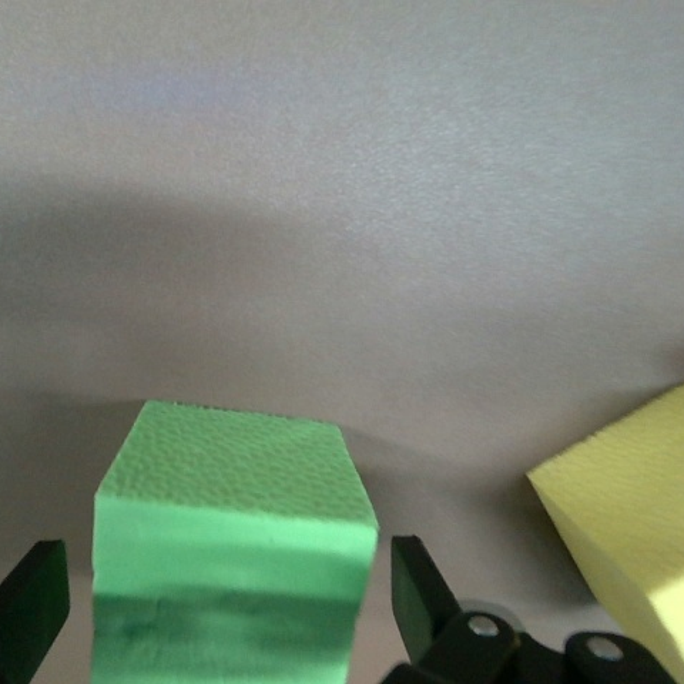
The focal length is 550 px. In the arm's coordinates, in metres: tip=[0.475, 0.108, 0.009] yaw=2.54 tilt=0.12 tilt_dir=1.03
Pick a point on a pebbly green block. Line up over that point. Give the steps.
Pebbly green block: at (237, 533)
Where the gripper would land: (230, 544)
Error right in the image ≈ 0.003 m
Error up in the image ≈ 0.031 m
Image right, in the arm's axes = (cos(yaw), sin(yaw)) = (cos(2.54), sin(2.54)) = (-0.824, 0.566)
Image up, in the arm's axes = (-sin(yaw), cos(yaw)) = (-0.566, -0.824)
Move = error right · image right + error up · image up = 0.003 · (-0.824, 0.566) + 0.031 · (-0.566, -0.824) = (-0.020, -0.024) m
Target = tip + move = (0.475, 0.108) + (-0.020, -0.024) = (0.455, 0.084) m
Length of the move = √((-0.020)² + (-0.024)²) = 0.031 m
Lined up before moving (within 0.02 m)? 0.031 ≥ 0.02, so no
